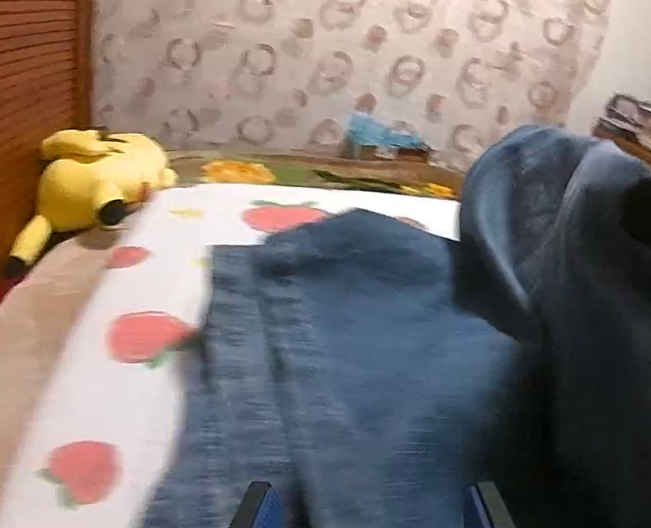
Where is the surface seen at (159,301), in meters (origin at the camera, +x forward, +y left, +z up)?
(0.273, 0.094, -0.018)

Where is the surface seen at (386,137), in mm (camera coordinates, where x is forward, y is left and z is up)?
(1958, -234, 514)

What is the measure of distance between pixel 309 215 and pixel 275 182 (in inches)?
33.12

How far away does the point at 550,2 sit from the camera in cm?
175.5

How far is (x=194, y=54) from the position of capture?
1.82 metres

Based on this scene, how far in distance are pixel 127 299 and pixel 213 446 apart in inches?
5.79

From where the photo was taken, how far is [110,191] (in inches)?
31.39

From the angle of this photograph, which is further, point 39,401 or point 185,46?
point 185,46

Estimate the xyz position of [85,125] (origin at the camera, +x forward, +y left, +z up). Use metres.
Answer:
(1.077, 0.571, 0.359)

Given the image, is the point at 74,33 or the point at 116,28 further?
the point at 116,28

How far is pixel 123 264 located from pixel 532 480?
0.27 meters

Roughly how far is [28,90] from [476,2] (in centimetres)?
167.6

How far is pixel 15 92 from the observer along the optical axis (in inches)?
29.10

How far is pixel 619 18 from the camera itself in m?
1.77

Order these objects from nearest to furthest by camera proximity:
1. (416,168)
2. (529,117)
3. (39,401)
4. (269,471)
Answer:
1. (269,471)
2. (39,401)
3. (416,168)
4. (529,117)

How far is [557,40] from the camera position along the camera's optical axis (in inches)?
71.92

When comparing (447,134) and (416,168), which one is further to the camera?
(447,134)

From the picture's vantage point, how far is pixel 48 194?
2.697 feet

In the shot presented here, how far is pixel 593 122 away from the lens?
79.11 inches

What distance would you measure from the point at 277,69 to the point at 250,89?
0.423 feet

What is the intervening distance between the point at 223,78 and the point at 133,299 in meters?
1.81

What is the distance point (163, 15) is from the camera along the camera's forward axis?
68.13 inches

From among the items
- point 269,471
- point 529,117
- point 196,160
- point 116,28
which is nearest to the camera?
point 269,471
